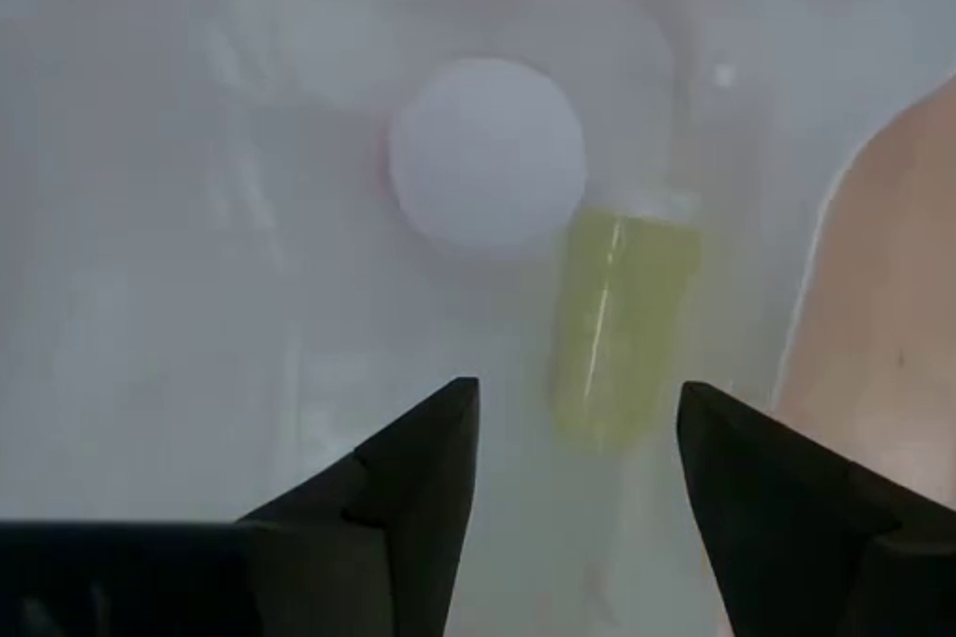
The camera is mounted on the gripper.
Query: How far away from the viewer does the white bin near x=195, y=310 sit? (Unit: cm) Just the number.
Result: 13.5
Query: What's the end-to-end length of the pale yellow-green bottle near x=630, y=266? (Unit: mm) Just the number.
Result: 71
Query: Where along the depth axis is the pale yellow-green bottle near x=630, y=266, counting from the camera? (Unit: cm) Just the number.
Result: 16.2
